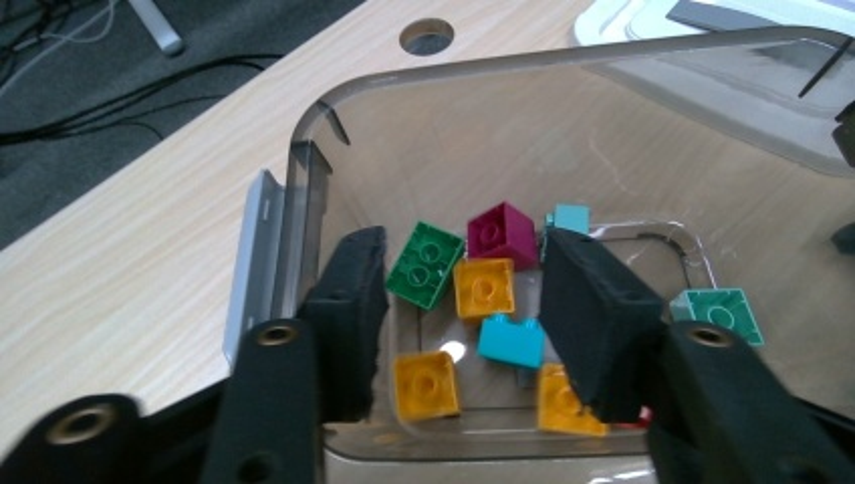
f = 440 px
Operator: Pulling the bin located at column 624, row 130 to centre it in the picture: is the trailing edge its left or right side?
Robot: Right.
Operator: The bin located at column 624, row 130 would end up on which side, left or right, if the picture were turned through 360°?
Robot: Right.
